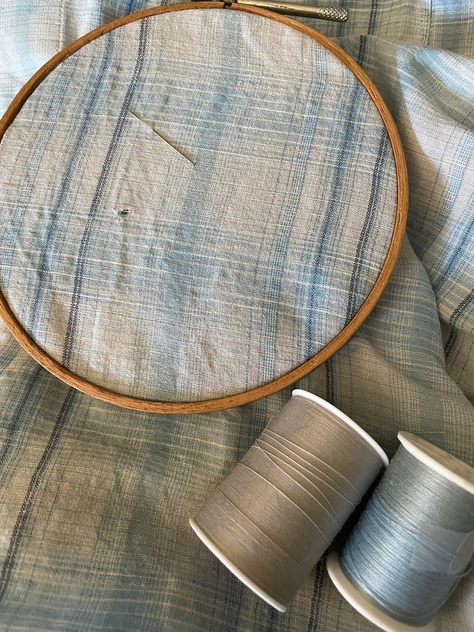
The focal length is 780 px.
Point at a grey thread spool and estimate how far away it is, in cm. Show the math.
Pixel: (289, 497)
Edges: (236, 574), (344, 416)
Apparent span = √((344 − 236)² + (574 − 416)²) = 191 px
Physical span ≈ 6.0 cm
Distance = focal length × physical span ÷ apparent span = 780 × 6.0 ÷ 191 = 24.5 cm
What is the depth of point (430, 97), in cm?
29.6
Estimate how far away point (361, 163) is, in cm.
27.4
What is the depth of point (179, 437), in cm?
27.9
